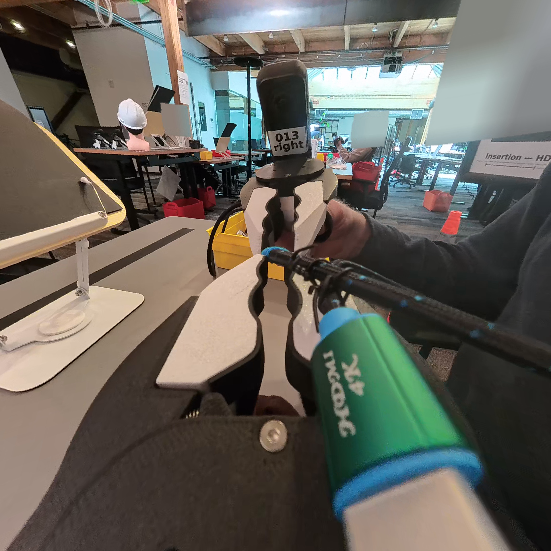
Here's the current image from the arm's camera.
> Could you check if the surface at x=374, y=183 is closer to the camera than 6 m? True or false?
True
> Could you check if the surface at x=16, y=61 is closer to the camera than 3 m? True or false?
False
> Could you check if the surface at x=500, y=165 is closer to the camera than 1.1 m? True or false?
True
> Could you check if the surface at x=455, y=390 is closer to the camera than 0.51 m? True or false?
True
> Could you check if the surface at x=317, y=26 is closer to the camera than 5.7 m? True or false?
True
